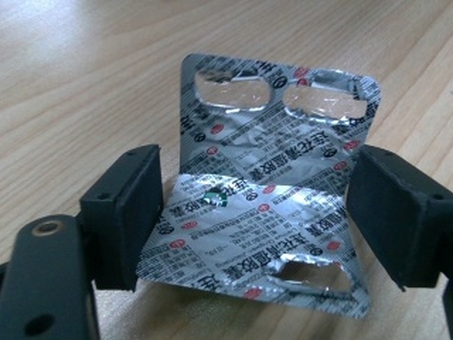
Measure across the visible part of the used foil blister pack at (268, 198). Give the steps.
True size ≈ 6.0 cm
Edge pixels: (251, 297), (291, 66)
Apparent size = √((291 - 251)² + (297 - 66)²) = 234 px
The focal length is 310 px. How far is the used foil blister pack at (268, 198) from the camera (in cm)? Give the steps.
Depth = focal length · true size / apparent size = 310 · 6.0 / 234 = 7.9 cm
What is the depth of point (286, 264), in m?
0.079
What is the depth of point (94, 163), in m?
0.114
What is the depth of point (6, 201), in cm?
10.7
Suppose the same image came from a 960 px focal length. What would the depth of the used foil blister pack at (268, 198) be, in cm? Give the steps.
Depth = focal length · true size / apparent size = 960 · 6.0 / 234 = 24.6 cm
